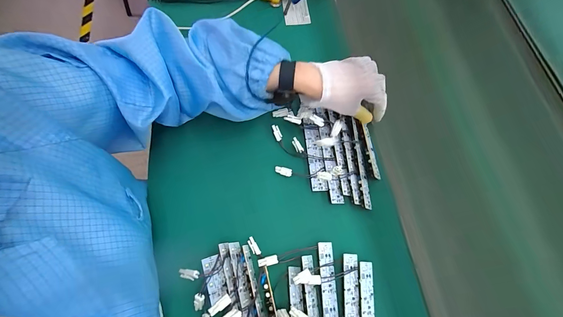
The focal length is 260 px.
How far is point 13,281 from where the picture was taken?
15.1 cm

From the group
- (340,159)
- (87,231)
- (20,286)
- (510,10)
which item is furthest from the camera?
(510,10)

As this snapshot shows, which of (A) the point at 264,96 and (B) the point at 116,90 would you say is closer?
(B) the point at 116,90

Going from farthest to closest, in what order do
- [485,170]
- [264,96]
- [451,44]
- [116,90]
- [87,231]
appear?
1. [451,44]
2. [485,170]
3. [264,96]
4. [116,90]
5. [87,231]

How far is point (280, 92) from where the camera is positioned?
342 mm

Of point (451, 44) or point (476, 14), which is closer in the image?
point (476, 14)

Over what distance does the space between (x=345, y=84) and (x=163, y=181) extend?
0.978 ft

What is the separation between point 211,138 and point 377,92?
0.834 feet

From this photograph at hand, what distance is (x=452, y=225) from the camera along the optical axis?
47.0 cm

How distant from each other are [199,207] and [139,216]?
0.374 feet

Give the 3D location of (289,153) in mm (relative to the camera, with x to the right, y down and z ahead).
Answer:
(12, -7, 411)

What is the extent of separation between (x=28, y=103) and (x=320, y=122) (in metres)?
0.31

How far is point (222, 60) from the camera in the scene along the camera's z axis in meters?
0.34

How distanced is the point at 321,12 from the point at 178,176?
541mm

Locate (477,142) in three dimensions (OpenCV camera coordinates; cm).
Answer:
(35.0, -2.9, 46.7)

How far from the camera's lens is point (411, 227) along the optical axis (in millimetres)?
499

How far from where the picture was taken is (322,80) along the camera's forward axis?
0.33 metres

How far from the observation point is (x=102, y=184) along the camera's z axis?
26.1cm

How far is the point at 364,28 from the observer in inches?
29.14

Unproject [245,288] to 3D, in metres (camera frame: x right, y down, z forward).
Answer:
(-0.047, 0.168, 0.339)

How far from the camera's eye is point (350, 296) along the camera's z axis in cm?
34.0

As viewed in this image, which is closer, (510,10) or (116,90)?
(116,90)

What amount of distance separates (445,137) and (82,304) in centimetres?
54.8
